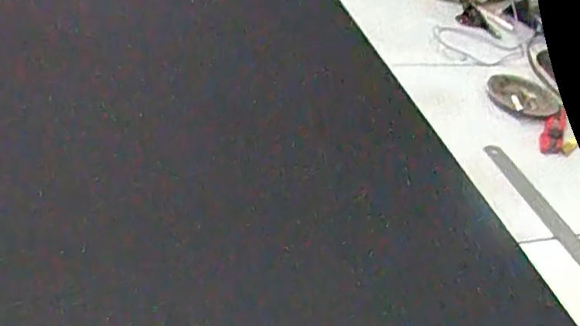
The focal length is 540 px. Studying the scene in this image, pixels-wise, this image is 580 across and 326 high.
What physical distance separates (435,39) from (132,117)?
2.367 ft

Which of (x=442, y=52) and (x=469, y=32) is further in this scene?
(x=469, y=32)

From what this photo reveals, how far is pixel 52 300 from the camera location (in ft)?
1.485

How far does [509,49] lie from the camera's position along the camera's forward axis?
1.006m

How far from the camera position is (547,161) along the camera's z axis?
2.578 feet

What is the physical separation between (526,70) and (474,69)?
100 mm

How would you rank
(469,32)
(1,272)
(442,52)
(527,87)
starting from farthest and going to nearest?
(469,32) → (442,52) → (527,87) → (1,272)

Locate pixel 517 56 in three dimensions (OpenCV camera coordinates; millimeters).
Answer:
(419, -197, 987)

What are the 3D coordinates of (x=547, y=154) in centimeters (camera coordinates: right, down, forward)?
(37.8, -1.2, 78.8)

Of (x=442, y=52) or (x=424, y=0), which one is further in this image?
(x=424, y=0)

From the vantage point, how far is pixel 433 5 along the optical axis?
1.124m

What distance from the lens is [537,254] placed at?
633 millimetres

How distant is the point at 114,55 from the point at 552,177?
65.4 cm

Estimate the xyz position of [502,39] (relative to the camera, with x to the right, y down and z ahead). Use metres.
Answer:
(0.416, -0.241, 1.049)

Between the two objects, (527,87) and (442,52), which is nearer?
(527,87)

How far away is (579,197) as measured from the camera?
789 millimetres

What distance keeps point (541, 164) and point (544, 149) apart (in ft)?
0.080

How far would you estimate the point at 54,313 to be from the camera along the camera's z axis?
45.8cm

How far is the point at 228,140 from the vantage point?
55.2 centimetres

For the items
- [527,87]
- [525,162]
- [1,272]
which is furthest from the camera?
[527,87]

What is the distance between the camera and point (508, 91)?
854 millimetres

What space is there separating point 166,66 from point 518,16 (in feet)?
2.921

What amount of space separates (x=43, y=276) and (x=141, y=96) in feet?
0.553
